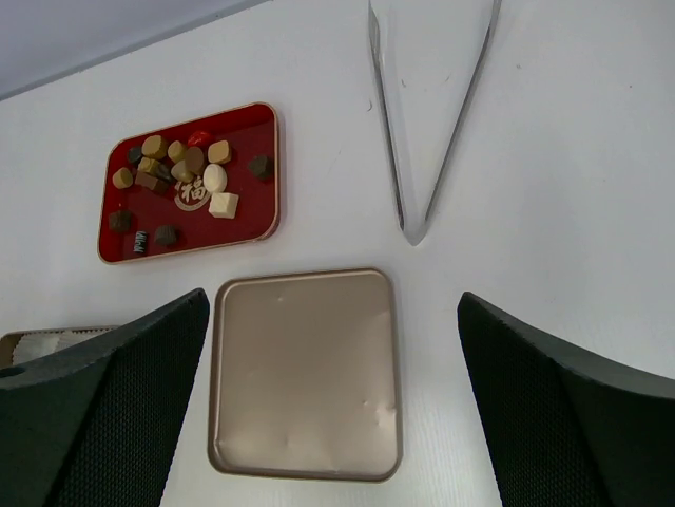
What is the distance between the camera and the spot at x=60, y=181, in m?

Estimated at 0.563 m.

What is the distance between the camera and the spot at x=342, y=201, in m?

Estimated at 0.420 m.

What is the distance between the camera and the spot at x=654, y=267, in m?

Estimated at 0.322 m.

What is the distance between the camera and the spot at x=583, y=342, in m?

Estimated at 0.323 m.

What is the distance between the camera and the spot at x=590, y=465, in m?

Estimated at 0.073 m.

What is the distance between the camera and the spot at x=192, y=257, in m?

Estimated at 0.460 m.

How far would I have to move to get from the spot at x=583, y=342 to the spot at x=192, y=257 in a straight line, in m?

Best guess: 0.388 m.

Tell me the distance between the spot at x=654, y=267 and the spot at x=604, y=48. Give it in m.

Straight line: 0.210 m.

